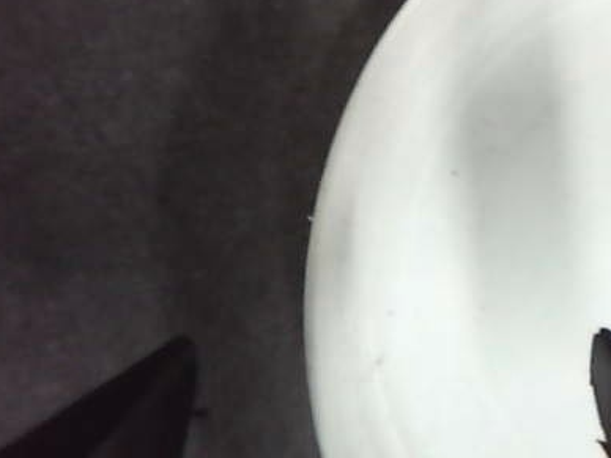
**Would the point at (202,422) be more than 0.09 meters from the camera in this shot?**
Yes.

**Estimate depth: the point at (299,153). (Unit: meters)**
0.164 meters.

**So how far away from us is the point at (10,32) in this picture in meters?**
0.154 meters.

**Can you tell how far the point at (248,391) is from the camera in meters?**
0.165 meters.

